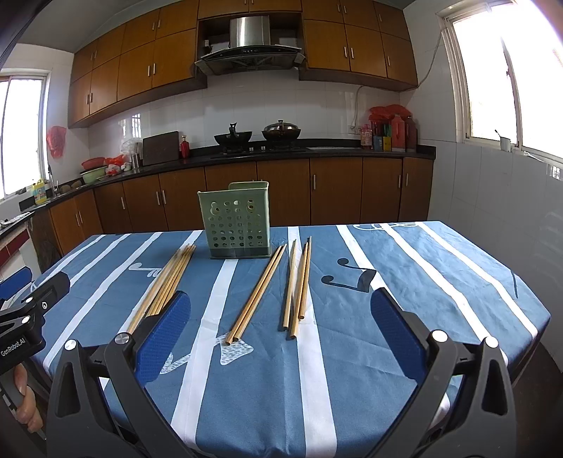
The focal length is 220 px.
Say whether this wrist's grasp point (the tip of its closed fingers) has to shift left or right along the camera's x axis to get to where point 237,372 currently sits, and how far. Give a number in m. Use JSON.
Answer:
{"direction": "left", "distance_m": 0.050}

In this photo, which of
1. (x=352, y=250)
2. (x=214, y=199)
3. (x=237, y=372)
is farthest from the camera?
(x=352, y=250)

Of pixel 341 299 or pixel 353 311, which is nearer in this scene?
pixel 353 311

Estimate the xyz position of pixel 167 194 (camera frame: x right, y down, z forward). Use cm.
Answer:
(-87.2, -26.0, 148.7)

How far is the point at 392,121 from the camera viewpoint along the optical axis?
1605 millimetres

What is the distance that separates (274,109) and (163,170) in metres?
1.143

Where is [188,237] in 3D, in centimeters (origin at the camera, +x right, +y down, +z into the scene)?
(-25.0, 2.3, 54.4)

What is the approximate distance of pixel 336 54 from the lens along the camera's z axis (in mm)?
1340

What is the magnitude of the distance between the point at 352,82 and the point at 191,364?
233.2 cm

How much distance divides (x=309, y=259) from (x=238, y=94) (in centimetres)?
193.8

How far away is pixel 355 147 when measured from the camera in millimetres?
2006

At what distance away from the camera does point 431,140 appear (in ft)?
4.935

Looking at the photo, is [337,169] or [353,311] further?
[337,169]

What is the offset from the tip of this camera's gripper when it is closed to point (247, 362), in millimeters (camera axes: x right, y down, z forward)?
(-40, 117, 85)

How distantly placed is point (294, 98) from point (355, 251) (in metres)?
1.866

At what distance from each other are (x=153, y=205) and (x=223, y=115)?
105.2 cm

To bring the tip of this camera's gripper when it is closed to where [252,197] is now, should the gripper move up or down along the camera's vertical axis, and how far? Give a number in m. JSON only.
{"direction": "up", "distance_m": 0.092}

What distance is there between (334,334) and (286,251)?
239mm

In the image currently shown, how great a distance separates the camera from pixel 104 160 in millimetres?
1678

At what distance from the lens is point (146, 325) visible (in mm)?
74

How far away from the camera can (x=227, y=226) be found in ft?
1.349

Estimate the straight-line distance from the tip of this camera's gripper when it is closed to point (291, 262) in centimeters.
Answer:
29.2

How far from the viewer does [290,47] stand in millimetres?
1236

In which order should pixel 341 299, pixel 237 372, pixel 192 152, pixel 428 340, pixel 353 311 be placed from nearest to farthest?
pixel 428 340 < pixel 237 372 < pixel 353 311 < pixel 341 299 < pixel 192 152

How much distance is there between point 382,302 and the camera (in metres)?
0.097

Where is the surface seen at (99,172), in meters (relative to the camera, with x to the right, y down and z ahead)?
(-1.891, -0.583, 1.602)

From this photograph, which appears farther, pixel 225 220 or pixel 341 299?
pixel 225 220
